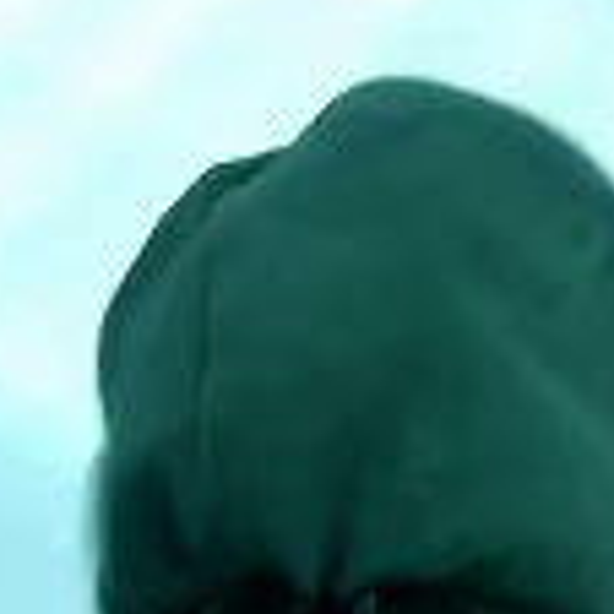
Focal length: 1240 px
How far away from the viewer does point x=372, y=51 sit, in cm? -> 62.1 cm
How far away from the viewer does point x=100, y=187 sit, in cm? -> 60.6 cm
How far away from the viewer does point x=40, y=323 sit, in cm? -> 57.7 cm
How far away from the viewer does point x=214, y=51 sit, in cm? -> 63.0 cm
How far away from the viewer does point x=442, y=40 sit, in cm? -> 62.0 cm
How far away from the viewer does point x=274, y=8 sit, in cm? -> 63.8 cm
